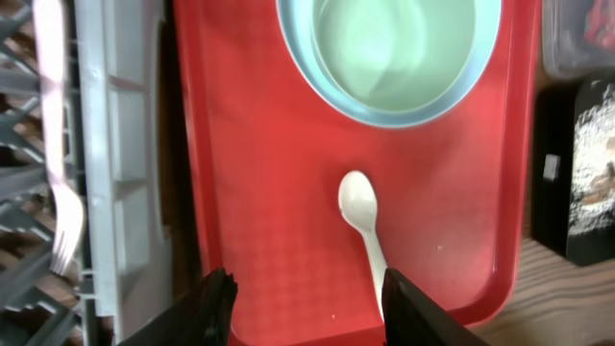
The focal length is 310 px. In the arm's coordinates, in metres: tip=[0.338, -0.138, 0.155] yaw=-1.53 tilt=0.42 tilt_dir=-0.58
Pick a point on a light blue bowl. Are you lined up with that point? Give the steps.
Light blue bowl: pixel (410, 113)
Going straight down, the gripper lands at: (256, 191)
Offset right in the image ≈ 0.126 m
Offset up in the image ≈ 0.065 m
Image right, in the arm's axes = (cos(yaw), sin(yaw)) = (cos(-1.53), sin(-1.53)) = (0.041, -0.999)
Image up, in the arm's axes = (-sin(yaw), cos(yaw)) = (0.999, 0.041)
Move = offset right * image right + offset up * image up = 0.126 * (0.041, -0.999) + 0.065 * (0.999, 0.041) = (0.070, -0.123) m
Goal = tip + move = (0.338, -0.138) + (0.070, -0.123) = (0.408, -0.261) m
Distance to move = sqrt(0.070^2 + (-0.123)^2) = 0.142 m
Lined up (within 0.02 m)? 0.142 >= 0.02, so no
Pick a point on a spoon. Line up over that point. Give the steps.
Spoon: pixel (357, 195)
Going straight down, the gripper lands at: (256, 191)
Offset right in the image ≈ 0.084 m
Offset up in the image ≈ -0.004 m
Image right, in the arm's axes = (cos(yaw), sin(yaw)) = (cos(-1.53), sin(-1.53)) = (0.041, -0.999)
Image up, in the arm's axes = (-sin(yaw), cos(yaw)) = (0.999, 0.041)
Move = offset right * image right + offset up * image up = 0.084 * (0.041, -0.999) + (-0.004) * (0.999, 0.041) = (-0.001, -0.084) m
Goal = tip + move = (0.338, -0.138) + (-0.001, -0.084) = (0.337, -0.222) m
Distance to move = sqrt((-0.001)^2 + (-0.084)^2) = 0.084 m
Lined up already (within 0.02 m)? 0.084 >= 0.02, so no
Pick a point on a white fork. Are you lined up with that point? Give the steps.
White fork: pixel (64, 239)
Going straight down, the gripper lands at: (256, 191)
Offset right in the image ≈ -0.119 m
Offset up in the image ≈ -0.018 m
Image right, in the arm's axes = (cos(yaw), sin(yaw)) = (cos(-1.53), sin(-1.53)) = (0.041, -0.999)
Image up, in the arm's axes = (-sin(yaw), cos(yaw)) = (0.999, 0.041)
Move = offset right * image right + offset up * image up = -0.119 * (0.041, -0.999) + (-0.018) * (0.999, 0.041) = (-0.023, 0.118) m
Goal = tip + move = (0.338, -0.138) + (-0.023, 0.118) = (0.315, -0.020) m
Distance to move = sqrt((-0.023)^2 + 0.118^2) = 0.120 m
Lined up (within 0.02 m)? 0.120 >= 0.02, so no
